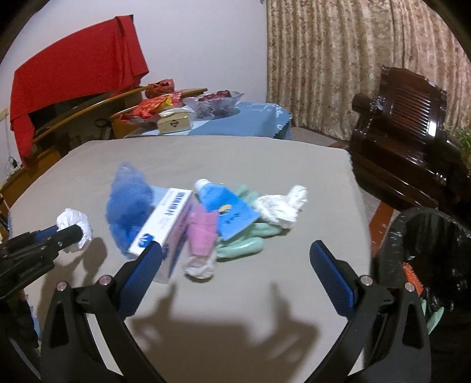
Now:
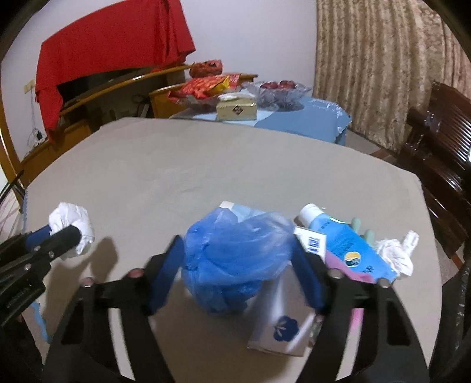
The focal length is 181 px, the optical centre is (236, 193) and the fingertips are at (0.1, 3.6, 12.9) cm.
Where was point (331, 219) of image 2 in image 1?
[215, 185]
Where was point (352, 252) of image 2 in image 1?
[225, 205]
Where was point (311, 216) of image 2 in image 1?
[199, 187]
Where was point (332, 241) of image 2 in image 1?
[214, 201]
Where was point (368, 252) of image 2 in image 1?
[238, 203]
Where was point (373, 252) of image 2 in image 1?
[243, 202]
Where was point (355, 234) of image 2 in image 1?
[232, 193]
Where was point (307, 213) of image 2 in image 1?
[198, 185]
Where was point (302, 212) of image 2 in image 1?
[195, 185]
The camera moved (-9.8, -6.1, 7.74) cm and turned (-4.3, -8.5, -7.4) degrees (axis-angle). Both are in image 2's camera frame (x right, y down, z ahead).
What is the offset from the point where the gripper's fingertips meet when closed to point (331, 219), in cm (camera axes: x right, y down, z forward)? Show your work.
In image 1: (215, 185)
Lens distortion: too large to triangulate
Estimated depth ≈ 18.7 cm
Right of the camera ≈ 11.0 cm
Down from the camera ≈ 3.0 cm
Offset = (right, down, depth) - fingertips = (11.0, 3.0, 18.7) - (0.1, 3.6, 12.9) = (10.9, -0.6, 5.8) cm
Between the fingers? no
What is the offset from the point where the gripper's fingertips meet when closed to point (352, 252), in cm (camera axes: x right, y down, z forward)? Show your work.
In image 1: (225, 205)
Lens distortion: too large to triangulate
Estimated depth ≈ 14.9 cm
Right of the camera ≈ 11.8 cm
Down from the camera ≈ 6.0 cm
Offset = (right, down, depth) - fingertips = (11.8, 6.0, 14.9) - (0.1, 3.6, 12.9) = (11.7, 2.4, 2.0) cm
Between the fingers? no
